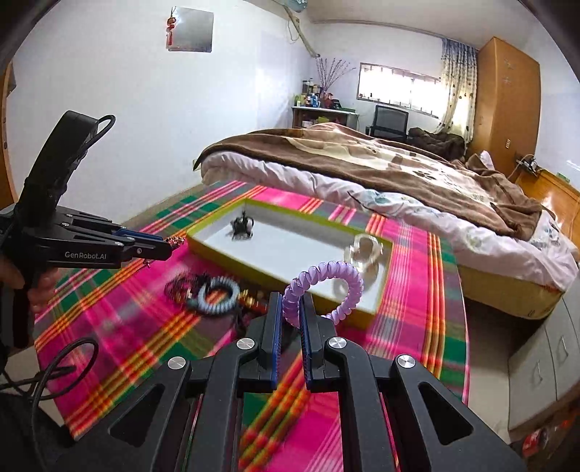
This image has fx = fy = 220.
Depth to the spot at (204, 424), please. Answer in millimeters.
The estimated depth of the spot at (204, 424) from the camera is 40 mm.
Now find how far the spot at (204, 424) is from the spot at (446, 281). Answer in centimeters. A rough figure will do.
As the crow flies, the spot at (446, 281) to the spot at (204, 424) is 37 cm.
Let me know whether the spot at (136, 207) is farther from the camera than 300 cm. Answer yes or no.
no
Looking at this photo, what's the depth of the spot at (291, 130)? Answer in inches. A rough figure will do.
The spot at (291, 130) sits 46 in from the camera.
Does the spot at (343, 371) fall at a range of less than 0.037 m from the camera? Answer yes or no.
no
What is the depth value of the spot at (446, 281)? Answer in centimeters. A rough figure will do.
The camera sees the spot at (446, 281) at a depth of 29 cm.
